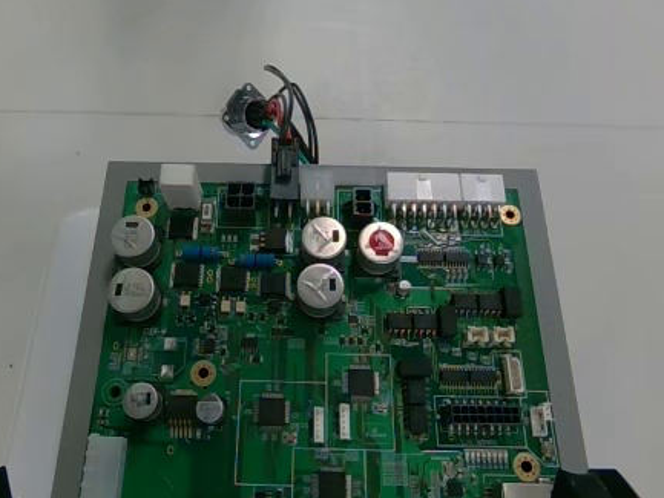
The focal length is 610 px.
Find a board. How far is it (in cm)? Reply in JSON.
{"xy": [379, 419], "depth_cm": 22.6}
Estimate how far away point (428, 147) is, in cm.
44.2
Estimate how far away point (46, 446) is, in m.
0.346
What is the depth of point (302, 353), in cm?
23.7
